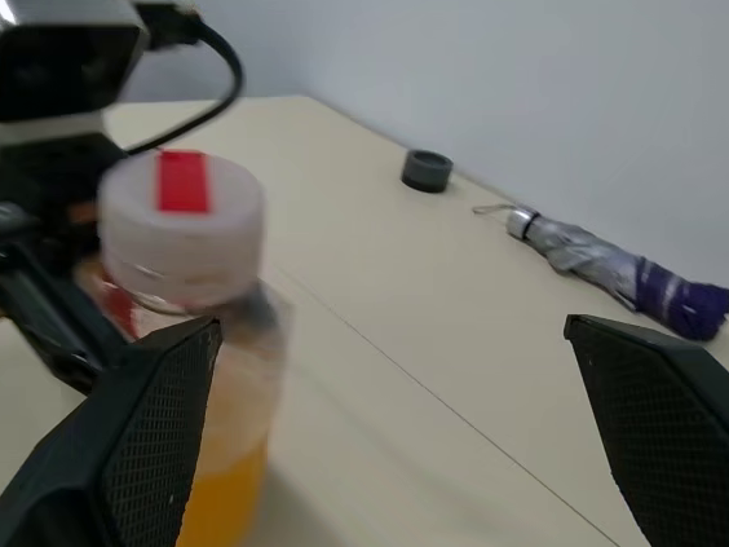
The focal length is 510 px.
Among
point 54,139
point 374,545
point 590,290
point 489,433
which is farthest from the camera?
point 590,290

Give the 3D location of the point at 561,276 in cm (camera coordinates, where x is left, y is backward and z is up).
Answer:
(-21.9, -57.5, -0.3)

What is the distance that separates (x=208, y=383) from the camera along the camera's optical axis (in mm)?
94

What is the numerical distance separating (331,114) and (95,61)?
77.9 centimetres

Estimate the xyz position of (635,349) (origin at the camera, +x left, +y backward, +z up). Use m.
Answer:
(-0.042, -0.080, -0.012)

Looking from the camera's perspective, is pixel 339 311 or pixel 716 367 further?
pixel 339 311

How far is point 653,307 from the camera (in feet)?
1.737

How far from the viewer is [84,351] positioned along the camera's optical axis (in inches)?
4.83

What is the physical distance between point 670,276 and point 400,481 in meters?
0.392

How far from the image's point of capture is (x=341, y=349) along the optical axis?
0.390 metres

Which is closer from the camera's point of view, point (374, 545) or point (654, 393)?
point (654, 393)

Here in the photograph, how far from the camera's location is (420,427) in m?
0.342

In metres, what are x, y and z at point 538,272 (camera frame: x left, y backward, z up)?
(-0.192, -0.573, 0.001)

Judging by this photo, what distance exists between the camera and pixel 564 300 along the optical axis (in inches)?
20.93

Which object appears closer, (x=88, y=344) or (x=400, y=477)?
(x=88, y=344)

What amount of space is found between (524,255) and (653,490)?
54.5cm

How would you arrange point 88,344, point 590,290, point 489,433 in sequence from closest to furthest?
point 88,344, point 489,433, point 590,290

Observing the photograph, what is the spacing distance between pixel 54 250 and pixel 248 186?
6.5 centimetres

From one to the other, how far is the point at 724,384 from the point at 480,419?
305 millimetres

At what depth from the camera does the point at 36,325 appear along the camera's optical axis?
0.130 meters

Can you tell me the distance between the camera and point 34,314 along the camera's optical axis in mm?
132

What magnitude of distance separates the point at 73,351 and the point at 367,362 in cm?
27.5

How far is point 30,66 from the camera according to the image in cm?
13.7
